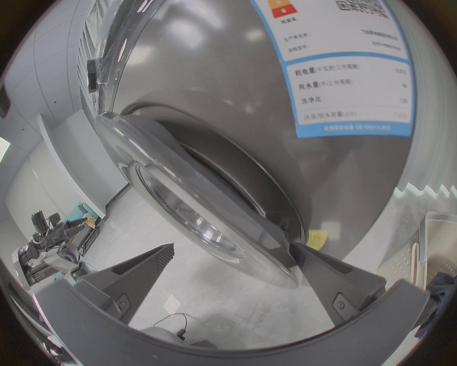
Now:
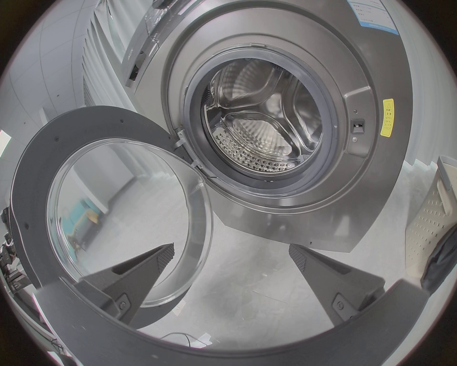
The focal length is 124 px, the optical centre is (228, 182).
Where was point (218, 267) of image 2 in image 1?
[197, 283]
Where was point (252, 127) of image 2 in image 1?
hidden
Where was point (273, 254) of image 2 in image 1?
[242, 277]
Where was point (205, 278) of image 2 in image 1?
[186, 290]
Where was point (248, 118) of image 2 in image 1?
hidden
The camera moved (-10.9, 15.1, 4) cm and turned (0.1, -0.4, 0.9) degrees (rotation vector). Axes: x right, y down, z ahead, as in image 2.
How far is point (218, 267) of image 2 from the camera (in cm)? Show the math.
In image 1: (197, 283)
Lens distortion: too large to triangulate
Depth ≈ 50.7 cm
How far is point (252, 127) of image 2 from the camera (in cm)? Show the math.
In image 1: hidden, so can't triangulate
Depth ≈ 50.7 cm
